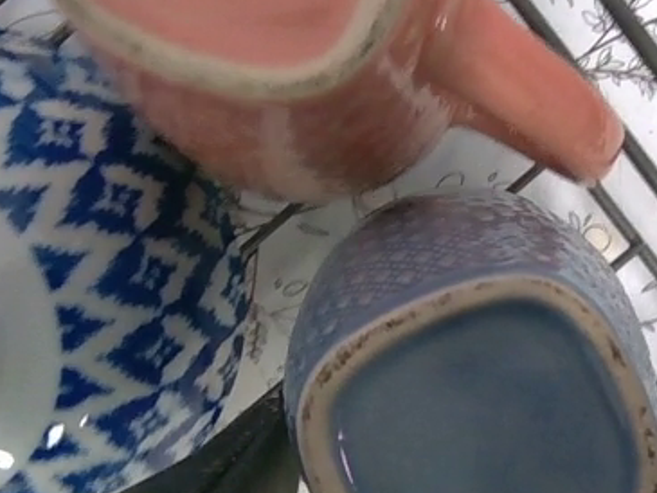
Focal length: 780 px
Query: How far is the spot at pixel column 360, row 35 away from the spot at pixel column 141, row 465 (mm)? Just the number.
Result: 108
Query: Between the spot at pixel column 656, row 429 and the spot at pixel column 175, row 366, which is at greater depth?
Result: spot at pixel column 175, row 366
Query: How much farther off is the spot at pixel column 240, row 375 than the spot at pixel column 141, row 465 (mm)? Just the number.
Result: 49
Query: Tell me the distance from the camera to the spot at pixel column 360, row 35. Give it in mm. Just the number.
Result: 94
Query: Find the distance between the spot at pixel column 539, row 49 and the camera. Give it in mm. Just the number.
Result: 115
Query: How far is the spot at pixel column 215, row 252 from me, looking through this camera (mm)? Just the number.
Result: 178
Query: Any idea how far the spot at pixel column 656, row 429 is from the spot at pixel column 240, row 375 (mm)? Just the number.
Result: 137
